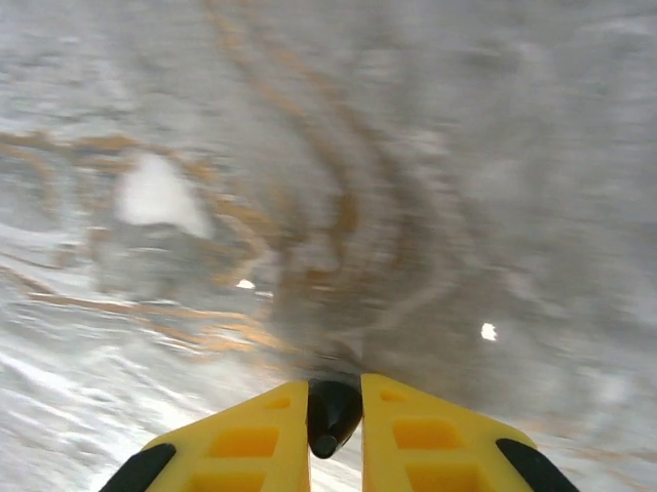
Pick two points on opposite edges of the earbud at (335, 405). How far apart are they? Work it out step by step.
Real size ~ 1.6 cm
Opposite edges: (335, 380), (335, 452)
Size in pixels = 452 - 380 = 72 px
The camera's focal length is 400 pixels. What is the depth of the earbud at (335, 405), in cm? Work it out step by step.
Distance = focal length * real size / size in pixels = 400 * 1.6 / 72 = 8.9 cm
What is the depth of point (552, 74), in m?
0.064
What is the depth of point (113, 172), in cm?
8.8
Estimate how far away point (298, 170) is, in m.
0.079
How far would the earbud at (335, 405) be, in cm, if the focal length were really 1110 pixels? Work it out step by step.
Distance = focal length * real size / size in pixels = 1110 * 1.6 / 72 = 24.7 cm
